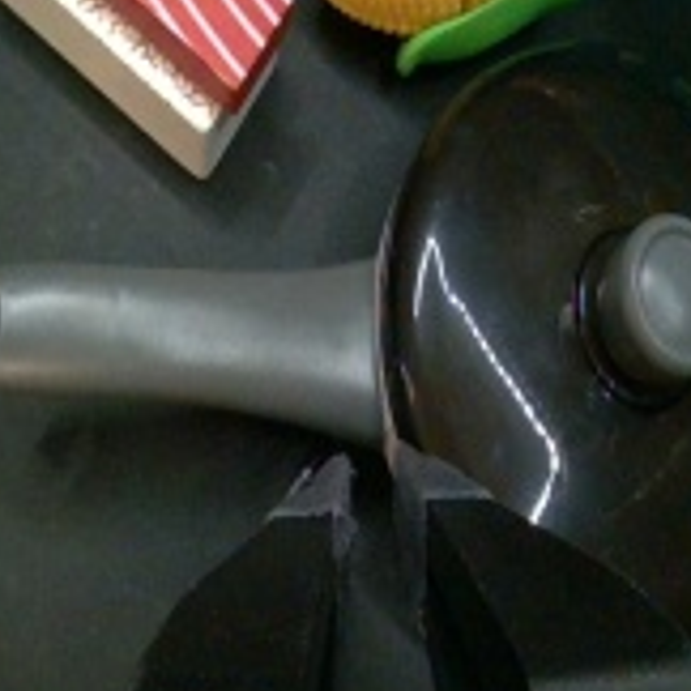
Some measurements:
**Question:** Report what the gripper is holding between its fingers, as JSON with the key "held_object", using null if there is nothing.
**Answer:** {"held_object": null}

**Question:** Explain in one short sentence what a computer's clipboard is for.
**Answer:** It temporarily stores copied or cut data so that it can be pasted elsewhere.

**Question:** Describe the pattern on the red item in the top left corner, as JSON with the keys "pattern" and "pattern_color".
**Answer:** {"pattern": "stripes", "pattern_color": "white"}

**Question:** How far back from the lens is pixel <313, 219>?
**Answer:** Maybe 0.183 metres.

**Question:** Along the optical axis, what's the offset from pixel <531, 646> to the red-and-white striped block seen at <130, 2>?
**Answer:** The red-and-white striped block seen at <130, 2> is farther by 0.084 metres.

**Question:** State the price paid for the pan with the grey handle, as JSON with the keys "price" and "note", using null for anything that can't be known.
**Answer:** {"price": null, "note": "The photo doesn't show what the pan cost, so I can't tell."}

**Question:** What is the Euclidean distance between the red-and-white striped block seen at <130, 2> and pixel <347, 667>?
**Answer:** My estimate is 0.128 metres.

